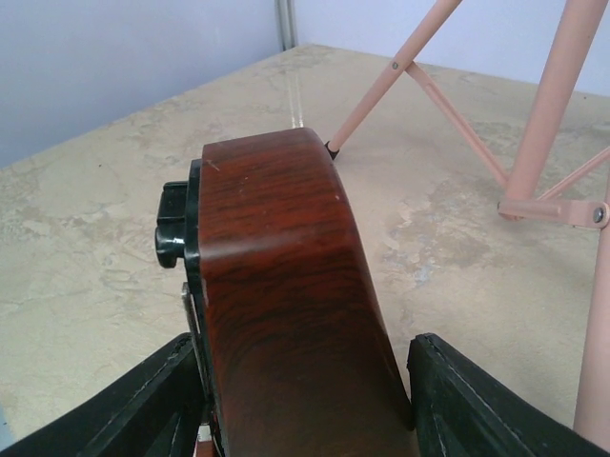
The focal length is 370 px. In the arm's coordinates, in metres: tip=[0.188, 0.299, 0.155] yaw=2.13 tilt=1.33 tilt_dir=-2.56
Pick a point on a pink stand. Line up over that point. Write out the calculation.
Pink stand: at (581, 16)
Where the gripper would land: (307, 356)
Offset right in the image ≈ 0.147 m
Offset up in the image ≈ 0.171 m
Image right, in the arm's axes = (cos(yaw), sin(yaw)) = (cos(2.13), sin(2.13)) = (-0.531, 0.848)
Image up, in the arm's axes = (-sin(yaw), cos(yaw)) = (-0.848, -0.531)
Move = offset right · image right + offset up · image up = 0.147 · (-0.531, 0.848) + 0.171 · (-0.848, -0.531) = (-0.223, 0.034) m
Target = tip + move = (0.188, 0.299) + (-0.223, 0.034) = (-0.035, 0.333) m
Length of the move = √((-0.223)² + 0.034²) = 0.226 m
Lined up to begin with (within 0.02 m)? 0.226 ≥ 0.02, so no
